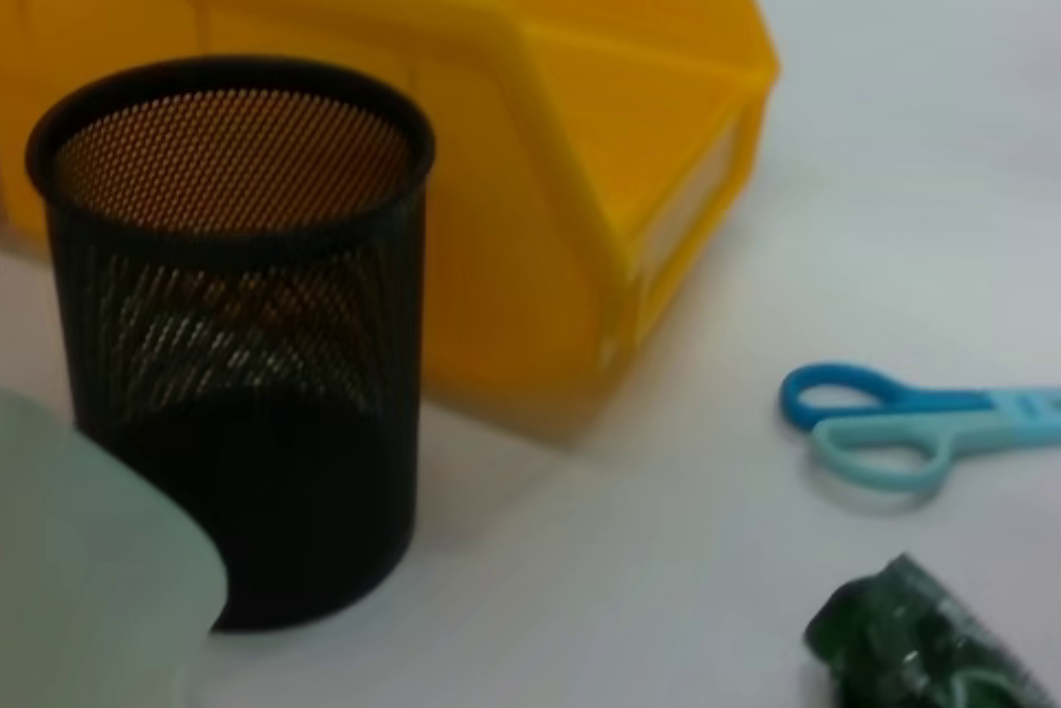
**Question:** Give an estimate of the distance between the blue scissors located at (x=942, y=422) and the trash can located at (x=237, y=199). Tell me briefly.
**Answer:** roughly 7.5 in

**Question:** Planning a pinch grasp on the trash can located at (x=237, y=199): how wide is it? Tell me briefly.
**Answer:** I'd estimate 2.9 in.

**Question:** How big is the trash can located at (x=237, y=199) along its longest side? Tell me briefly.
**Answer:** Roughly 5.0 in.

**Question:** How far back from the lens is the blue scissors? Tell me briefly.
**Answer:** 13.9 in or so.

